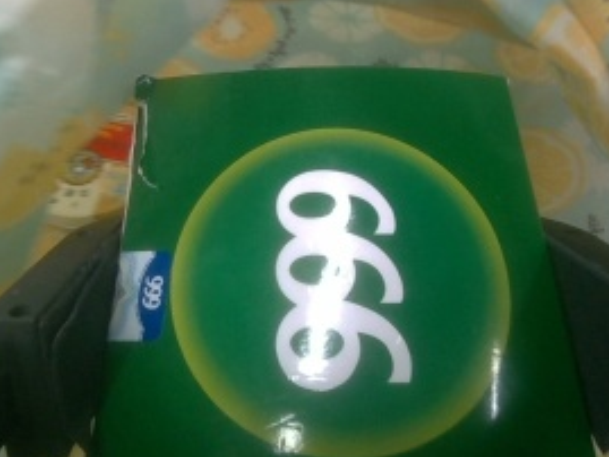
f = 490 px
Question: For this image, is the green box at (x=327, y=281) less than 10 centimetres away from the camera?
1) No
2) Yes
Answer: 2

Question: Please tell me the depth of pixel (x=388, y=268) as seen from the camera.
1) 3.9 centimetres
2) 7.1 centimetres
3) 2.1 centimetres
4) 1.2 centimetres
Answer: 2

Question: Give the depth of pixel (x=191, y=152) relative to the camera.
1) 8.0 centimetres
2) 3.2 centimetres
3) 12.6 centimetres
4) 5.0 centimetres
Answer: 1

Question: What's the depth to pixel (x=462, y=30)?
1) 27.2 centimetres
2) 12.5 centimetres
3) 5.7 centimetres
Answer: 1

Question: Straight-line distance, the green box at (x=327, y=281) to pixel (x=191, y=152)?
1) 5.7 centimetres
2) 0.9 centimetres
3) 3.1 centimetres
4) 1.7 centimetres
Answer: 3

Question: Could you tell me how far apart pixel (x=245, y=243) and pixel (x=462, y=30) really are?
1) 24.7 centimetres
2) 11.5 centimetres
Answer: 1

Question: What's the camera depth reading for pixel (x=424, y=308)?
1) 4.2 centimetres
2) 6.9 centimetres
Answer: 2

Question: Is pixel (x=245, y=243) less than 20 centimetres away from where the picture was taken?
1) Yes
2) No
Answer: 1

